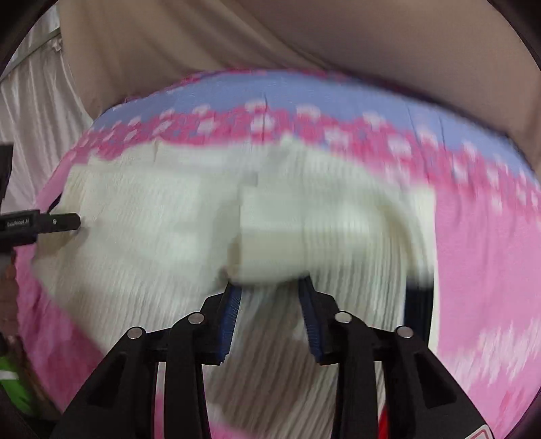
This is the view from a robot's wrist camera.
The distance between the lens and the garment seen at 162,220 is 7 inches.
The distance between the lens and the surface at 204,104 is 13 inches.
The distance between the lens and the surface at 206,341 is 3 inches.
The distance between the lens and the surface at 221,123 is 11 inches.
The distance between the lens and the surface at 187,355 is 2 inches.
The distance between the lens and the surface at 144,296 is 6 inches.
